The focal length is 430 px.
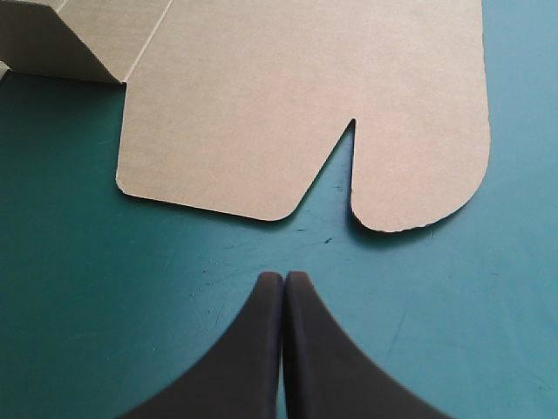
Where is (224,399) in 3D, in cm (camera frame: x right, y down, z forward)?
(-0.8, 3.1, 6.3)

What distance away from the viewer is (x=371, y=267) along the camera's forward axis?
0.802 feet

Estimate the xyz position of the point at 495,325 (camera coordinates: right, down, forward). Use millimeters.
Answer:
(114, 71, 228)

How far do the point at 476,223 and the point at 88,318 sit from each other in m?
0.229

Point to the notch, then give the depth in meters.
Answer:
(352,122), 0.296 meters

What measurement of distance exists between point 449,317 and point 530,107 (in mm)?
165

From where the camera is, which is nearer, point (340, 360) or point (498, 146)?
point (340, 360)

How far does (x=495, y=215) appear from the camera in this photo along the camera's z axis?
0.260 metres

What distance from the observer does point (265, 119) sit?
0.300m

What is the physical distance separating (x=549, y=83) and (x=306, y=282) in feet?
0.963

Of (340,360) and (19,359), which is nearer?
(340,360)

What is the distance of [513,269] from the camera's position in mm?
243

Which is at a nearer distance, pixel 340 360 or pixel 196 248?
pixel 340 360

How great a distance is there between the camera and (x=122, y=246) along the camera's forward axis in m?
0.260

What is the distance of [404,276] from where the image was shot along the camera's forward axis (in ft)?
0.793

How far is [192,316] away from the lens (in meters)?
0.237

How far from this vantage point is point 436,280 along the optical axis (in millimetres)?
240

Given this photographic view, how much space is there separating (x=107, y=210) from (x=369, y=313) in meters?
0.170
